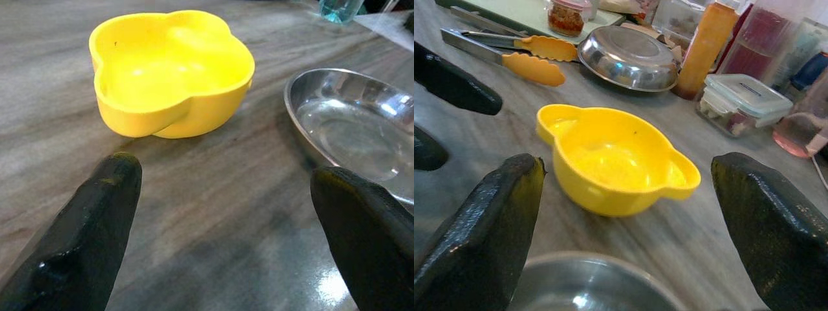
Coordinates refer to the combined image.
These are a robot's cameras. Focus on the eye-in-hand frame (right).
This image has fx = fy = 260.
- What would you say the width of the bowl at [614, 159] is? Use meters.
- Looks like 0.117 m.
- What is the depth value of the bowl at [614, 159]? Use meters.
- Close to 0.255 m.
